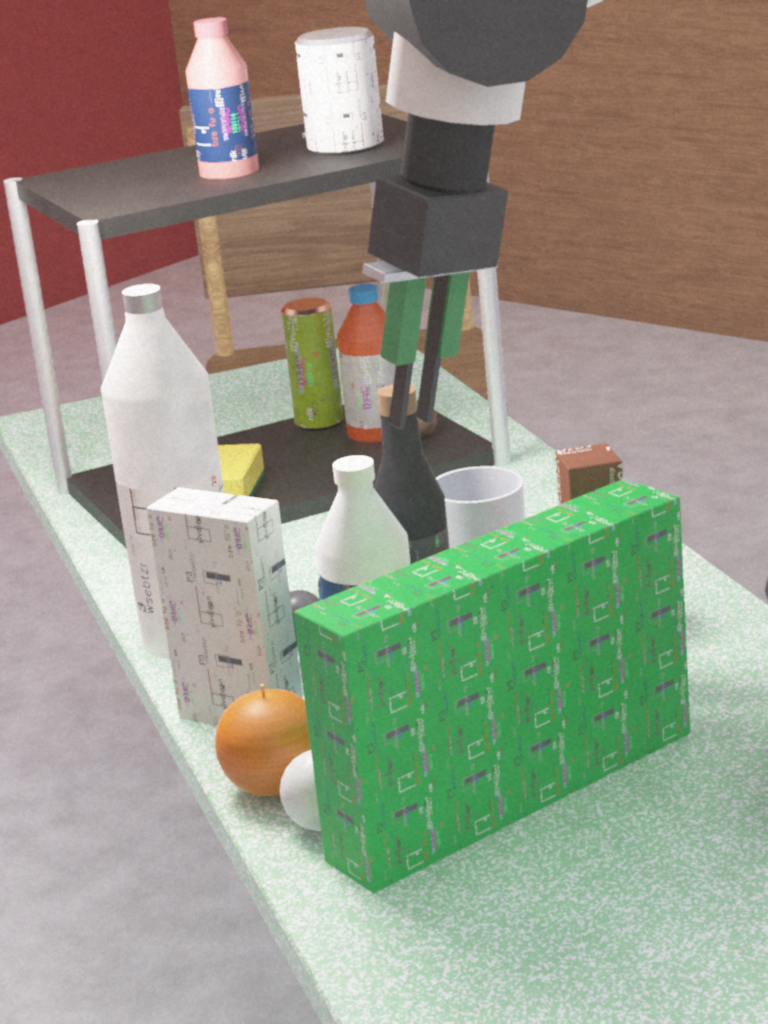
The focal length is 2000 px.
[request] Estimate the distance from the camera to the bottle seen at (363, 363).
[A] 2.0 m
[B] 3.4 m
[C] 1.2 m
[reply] A
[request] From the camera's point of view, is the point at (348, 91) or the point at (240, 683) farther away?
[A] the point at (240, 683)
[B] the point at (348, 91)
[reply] B
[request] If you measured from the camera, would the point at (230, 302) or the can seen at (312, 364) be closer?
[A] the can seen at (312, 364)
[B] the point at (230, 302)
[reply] A
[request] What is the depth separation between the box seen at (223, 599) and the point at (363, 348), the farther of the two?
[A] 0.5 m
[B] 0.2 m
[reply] A
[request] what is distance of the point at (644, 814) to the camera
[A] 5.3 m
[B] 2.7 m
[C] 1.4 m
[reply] C
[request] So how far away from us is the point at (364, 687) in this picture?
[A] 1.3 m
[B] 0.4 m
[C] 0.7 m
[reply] A
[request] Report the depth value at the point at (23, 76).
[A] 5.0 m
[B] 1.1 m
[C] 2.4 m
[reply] A
